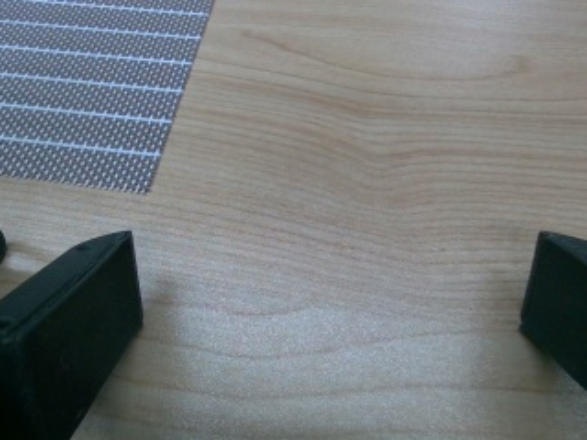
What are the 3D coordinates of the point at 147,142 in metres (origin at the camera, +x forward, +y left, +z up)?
(0.120, 0.044, 0.024)

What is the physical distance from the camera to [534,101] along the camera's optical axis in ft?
0.42

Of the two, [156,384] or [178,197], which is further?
[178,197]

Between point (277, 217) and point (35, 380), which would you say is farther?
point (277, 217)

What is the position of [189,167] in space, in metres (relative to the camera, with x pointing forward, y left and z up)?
(0.117, 0.030, 0.015)

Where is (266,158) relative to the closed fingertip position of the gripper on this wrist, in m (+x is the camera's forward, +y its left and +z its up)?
(0.006, 0.017, 0.025)

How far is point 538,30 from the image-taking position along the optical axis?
0.14 m

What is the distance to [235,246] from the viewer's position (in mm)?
106

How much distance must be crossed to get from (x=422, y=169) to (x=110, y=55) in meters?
0.11

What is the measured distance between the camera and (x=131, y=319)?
8.9cm

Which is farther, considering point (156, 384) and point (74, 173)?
point (74, 173)

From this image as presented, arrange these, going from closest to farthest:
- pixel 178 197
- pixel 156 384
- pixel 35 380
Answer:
pixel 35 380 → pixel 156 384 → pixel 178 197

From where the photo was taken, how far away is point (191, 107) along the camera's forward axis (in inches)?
4.98

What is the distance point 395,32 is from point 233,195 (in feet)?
0.28

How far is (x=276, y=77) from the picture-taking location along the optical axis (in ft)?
0.43

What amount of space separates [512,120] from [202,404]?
0.12 m

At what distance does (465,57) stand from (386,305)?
0.306 ft

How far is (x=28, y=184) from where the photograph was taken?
0.375ft

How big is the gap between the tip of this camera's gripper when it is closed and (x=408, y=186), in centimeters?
2.8

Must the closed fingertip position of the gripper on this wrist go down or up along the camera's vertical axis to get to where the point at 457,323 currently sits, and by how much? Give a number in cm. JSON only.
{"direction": "down", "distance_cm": 1.9}

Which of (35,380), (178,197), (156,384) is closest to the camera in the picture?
(35,380)

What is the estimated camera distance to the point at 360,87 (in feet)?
0.43

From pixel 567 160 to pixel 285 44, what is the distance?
9.8 centimetres

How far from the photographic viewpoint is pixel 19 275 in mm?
102

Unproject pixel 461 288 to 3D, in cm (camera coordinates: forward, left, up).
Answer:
(10.0, -4.3, -1.7)

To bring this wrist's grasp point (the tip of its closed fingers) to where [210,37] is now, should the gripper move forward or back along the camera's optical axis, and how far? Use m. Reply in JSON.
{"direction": "forward", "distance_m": 0.029}

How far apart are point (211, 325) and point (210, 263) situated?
0.053 feet
